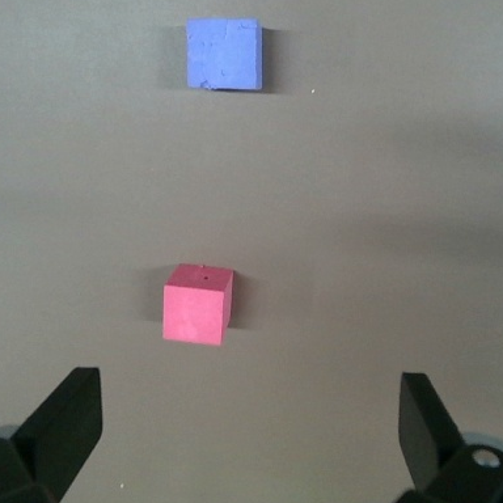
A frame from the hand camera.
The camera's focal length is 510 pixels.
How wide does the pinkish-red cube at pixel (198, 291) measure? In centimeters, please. 6.5 cm.
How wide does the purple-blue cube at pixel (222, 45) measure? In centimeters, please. 6.4 cm.
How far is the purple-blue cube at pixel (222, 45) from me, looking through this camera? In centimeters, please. 44.0 cm.
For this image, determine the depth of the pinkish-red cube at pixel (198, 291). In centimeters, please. 49.8 cm.
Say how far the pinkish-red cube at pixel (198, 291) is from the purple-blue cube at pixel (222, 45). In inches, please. 9.1 in.
